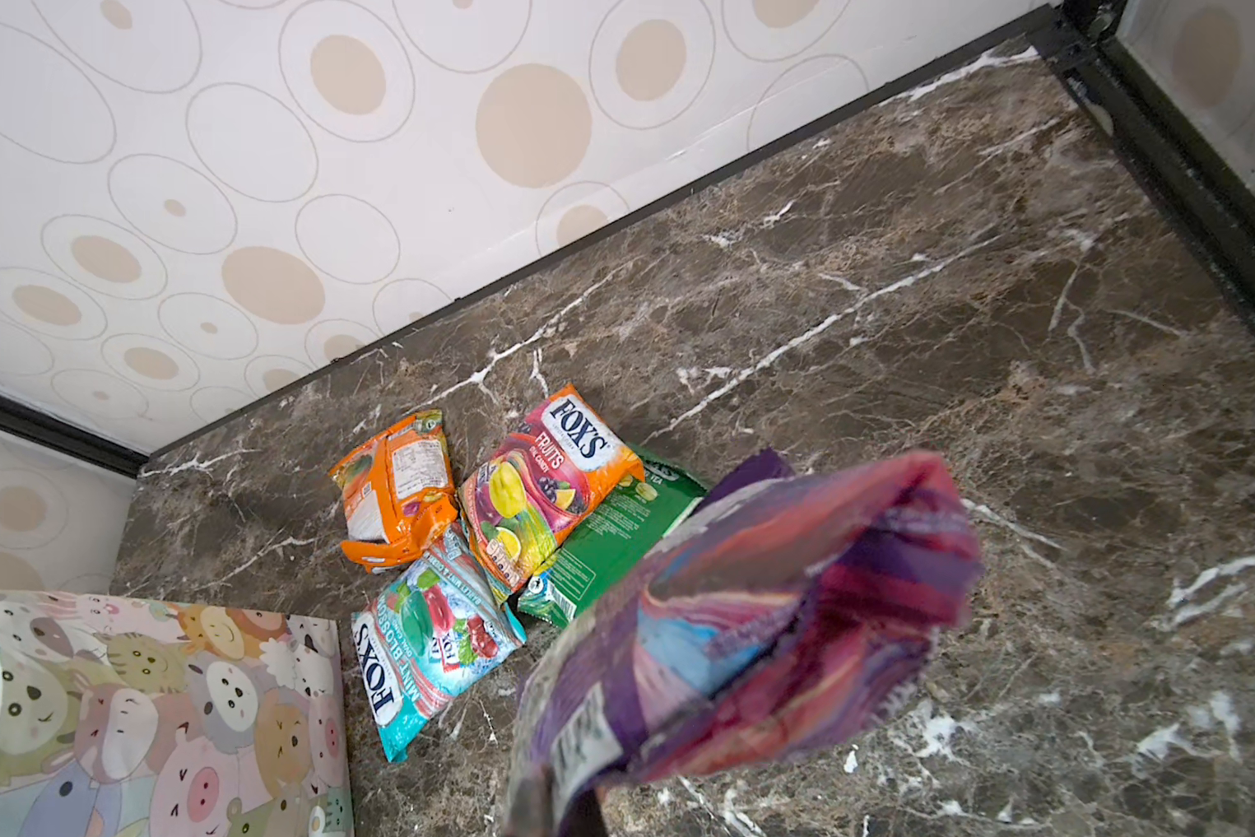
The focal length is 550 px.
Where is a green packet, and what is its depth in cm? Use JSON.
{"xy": [648, 505], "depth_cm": 39.3}
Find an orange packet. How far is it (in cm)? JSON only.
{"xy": [395, 481], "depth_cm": 50.4}
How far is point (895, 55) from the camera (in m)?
0.464
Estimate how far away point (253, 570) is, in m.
0.623
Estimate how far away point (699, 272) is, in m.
0.482
